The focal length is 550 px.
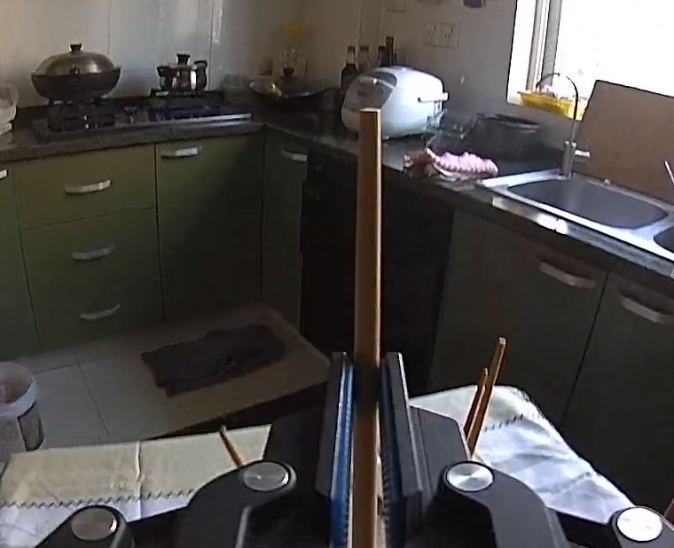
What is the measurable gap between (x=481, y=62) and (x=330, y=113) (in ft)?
1.88

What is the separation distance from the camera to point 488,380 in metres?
0.33

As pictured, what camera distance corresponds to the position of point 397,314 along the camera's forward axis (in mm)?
1452

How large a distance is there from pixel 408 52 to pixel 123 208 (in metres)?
1.18

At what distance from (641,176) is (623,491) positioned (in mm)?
797

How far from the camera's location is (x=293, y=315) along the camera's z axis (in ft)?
6.44

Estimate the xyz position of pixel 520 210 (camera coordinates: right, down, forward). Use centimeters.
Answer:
(38.0, -12.9, 108.7)

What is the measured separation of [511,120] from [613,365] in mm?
901

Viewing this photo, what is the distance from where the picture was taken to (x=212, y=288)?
198.8cm

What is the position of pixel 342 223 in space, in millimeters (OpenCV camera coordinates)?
(16, -146, 1566)

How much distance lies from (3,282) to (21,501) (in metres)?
1.32

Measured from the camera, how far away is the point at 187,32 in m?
2.04

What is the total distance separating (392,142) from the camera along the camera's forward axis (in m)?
1.59

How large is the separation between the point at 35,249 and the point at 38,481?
4.193 ft

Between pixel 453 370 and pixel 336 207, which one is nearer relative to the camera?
pixel 453 370

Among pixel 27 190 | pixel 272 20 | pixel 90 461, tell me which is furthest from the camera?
pixel 272 20

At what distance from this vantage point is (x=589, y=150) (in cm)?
138.3

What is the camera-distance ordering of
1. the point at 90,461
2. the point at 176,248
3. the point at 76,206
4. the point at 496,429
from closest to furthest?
the point at 90,461, the point at 496,429, the point at 76,206, the point at 176,248

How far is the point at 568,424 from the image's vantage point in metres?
1.06

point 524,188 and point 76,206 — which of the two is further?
point 76,206

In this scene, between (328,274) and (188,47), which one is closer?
(328,274)

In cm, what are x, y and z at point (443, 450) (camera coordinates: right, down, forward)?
(1.9, 3.1, 9.2)

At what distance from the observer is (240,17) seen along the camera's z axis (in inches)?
84.98
